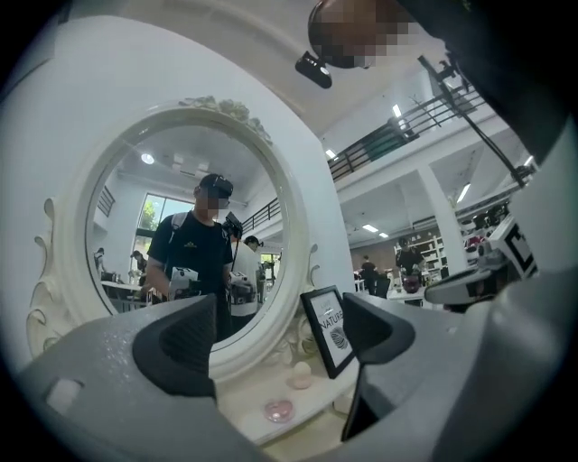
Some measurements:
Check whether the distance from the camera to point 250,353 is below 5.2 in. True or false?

False

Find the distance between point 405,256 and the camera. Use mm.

Looks like 2084 mm.

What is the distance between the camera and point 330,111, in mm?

3163 mm from the camera.

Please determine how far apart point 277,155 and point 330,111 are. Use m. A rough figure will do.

Somewhere around 4.46 m.

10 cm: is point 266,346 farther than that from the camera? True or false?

True

